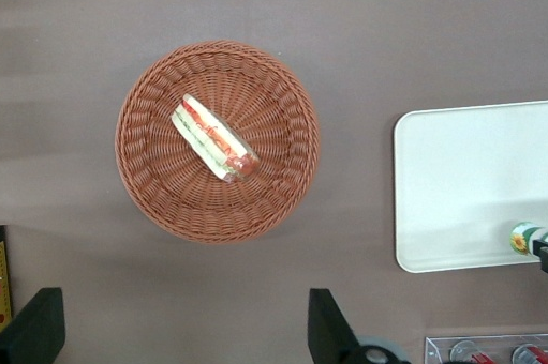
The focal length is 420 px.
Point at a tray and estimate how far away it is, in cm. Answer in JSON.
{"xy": [478, 169], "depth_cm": 63.1}
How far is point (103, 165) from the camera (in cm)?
62.5
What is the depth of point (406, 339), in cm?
69.5
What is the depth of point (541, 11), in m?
0.601
